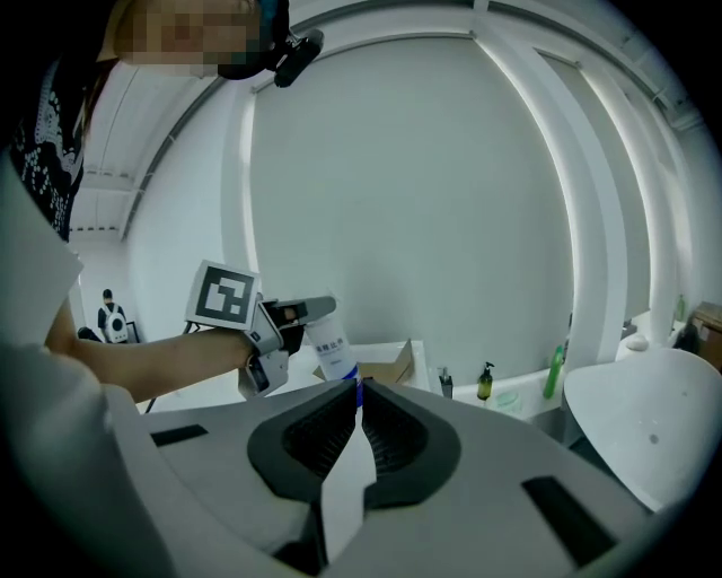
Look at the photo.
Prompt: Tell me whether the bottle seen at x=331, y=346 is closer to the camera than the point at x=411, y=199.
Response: Yes.

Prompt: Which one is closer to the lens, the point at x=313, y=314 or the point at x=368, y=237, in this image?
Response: The point at x=313, y=314.

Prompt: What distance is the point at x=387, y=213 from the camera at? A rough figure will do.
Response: 65 cm.

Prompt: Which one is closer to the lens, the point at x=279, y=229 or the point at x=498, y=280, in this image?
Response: The point at x=498, y=280.

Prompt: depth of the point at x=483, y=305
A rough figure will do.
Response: 62 cm.

